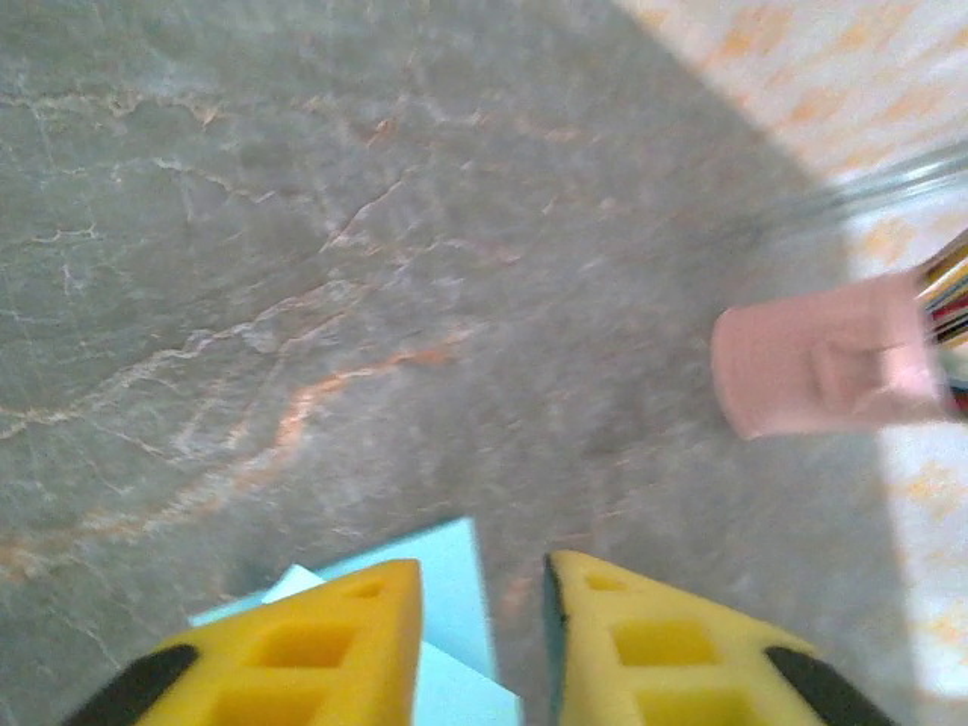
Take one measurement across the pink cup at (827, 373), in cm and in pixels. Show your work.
True size ≈ 8.3 cm
Edges: (810, 296), (840, 430)
Size in the image = √((840 − 810)² + (430 − 296)²) = 137 px
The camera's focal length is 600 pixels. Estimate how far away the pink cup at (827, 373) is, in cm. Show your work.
Distance from the camera = focal length × true size / size in the image = 600 × 8.3 / 137 = 36.4 cm
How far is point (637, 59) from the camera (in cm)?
38.6
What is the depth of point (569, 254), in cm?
29.7
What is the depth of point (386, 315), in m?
0.213
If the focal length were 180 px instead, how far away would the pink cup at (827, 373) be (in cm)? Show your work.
Distance from the camera = focal length × true size / size in the image = 180 × 8.3 / 137 = 10.9 cm
